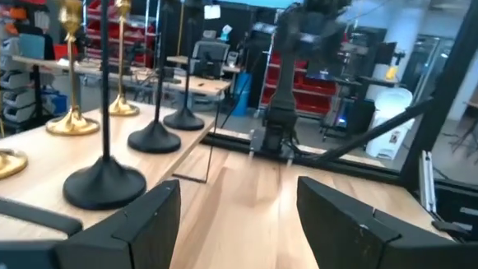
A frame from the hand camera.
Tell me whether the black candle stick holder near column 104, row 186 is left or right of the end effector.
left
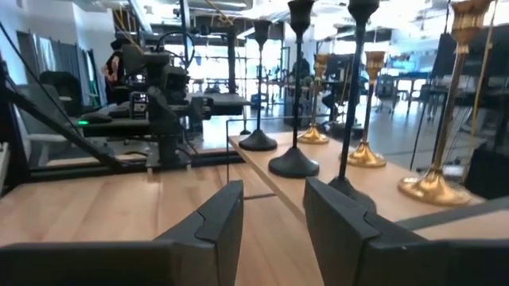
Tell me whether the black candle stick holder near column 292, row 166 is left or right of the end effector.
right
